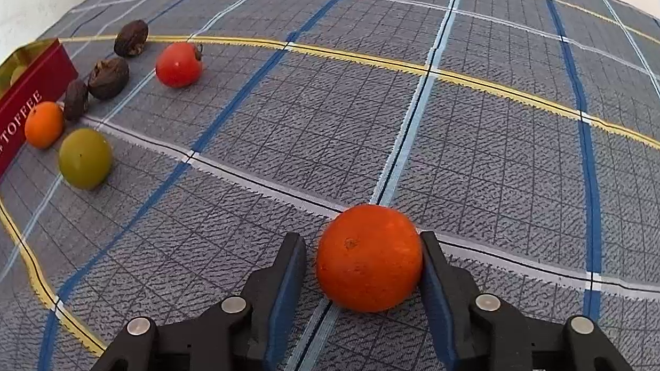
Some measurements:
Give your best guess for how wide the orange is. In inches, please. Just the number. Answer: 1.4
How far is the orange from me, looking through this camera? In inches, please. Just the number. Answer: 3.9
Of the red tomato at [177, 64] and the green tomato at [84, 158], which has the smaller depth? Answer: green tomato
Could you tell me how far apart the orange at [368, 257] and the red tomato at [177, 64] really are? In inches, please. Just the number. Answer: 7.0
